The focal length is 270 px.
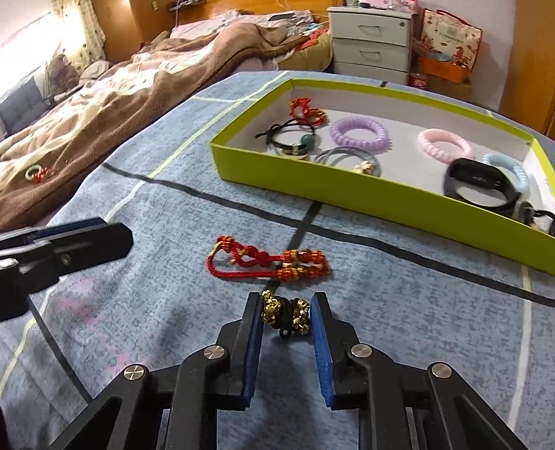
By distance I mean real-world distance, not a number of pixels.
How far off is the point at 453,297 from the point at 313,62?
3.985ft

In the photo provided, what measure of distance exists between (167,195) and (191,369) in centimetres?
16.2

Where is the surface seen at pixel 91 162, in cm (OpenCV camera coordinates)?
(-38.0, -13.2, 43.4)

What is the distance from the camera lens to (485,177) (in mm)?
155

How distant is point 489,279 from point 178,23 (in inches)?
100.48

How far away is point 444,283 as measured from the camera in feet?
0.404

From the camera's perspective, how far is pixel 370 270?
0.136 meters

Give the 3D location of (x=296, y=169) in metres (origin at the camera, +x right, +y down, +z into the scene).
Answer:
(0.012, -0.034, 0.160)

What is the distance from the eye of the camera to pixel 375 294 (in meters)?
0.127

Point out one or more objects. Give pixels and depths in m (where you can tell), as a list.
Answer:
- brown blanket [114,109]: 0.562 m
- small black-and-gold bead bracelet [285,315]
- yellow-green box [373,193]: 0.146 m

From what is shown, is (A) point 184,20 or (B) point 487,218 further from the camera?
(A) point 184,20

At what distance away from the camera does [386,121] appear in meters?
0.239

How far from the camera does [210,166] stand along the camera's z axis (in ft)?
0.732

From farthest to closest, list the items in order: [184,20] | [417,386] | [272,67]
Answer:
[184,20], [272,67], [417,386]

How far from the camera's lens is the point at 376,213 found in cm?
15.7

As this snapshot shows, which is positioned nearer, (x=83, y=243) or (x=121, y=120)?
(x=83, y=243)

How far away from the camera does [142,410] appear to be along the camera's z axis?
52mm

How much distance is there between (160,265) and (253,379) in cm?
11.1
